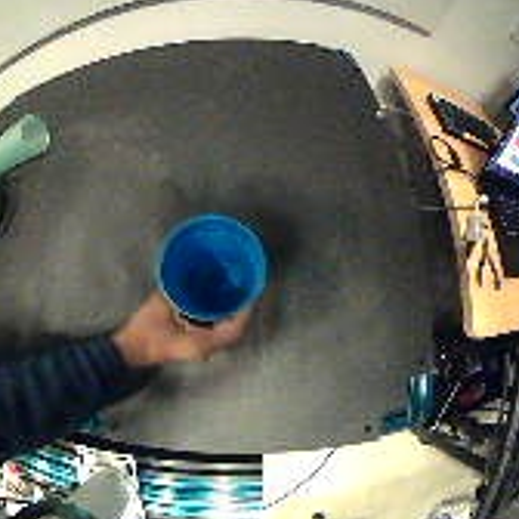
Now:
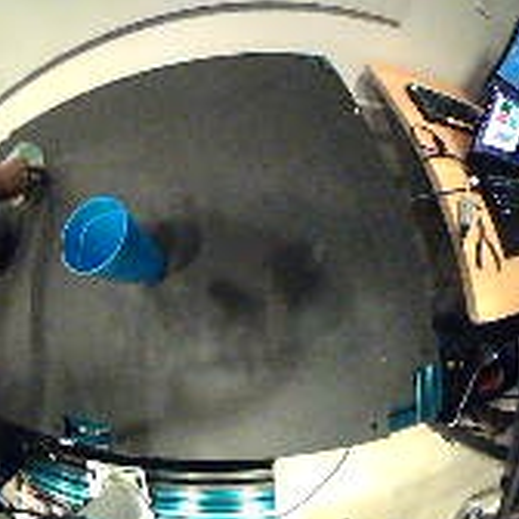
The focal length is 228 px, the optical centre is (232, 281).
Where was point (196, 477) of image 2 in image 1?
[185, 466]
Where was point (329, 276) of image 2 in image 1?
[333, 277]
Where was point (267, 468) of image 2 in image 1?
[257, 461]
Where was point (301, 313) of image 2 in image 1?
[302, 311]
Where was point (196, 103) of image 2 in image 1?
[211, 85]
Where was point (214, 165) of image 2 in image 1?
[226, 151]
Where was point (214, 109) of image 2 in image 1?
[230, 94]
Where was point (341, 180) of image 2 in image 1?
[354, 180]
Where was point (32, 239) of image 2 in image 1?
[29, 211]
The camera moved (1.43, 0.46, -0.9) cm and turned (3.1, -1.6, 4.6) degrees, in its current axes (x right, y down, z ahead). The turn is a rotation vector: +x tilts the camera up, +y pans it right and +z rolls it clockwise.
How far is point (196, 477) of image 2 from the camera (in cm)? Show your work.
Match in image 1: (185, 466)
Lens distortion: too large to triangulate
Depth ~ 33.8 cm
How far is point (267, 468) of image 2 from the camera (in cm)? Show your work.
Match in image 1: (257, 461)
Lens distortion: too large to triangulate
Depth ~ 33.7 cm
